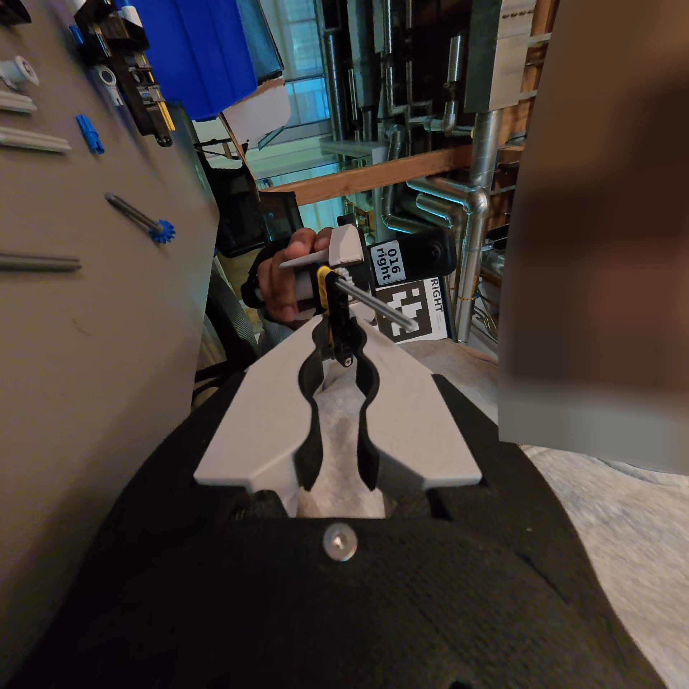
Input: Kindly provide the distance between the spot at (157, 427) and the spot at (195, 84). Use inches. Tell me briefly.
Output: My estimate is 13.4 inches.
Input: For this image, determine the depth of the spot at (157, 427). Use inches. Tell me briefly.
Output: Roughly 4.6 inches.
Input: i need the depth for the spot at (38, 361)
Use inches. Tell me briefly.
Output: Around 3.0 inches.
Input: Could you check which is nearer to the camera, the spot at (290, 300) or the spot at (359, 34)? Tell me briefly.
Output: The spot at (290, 300) is the nearer one.
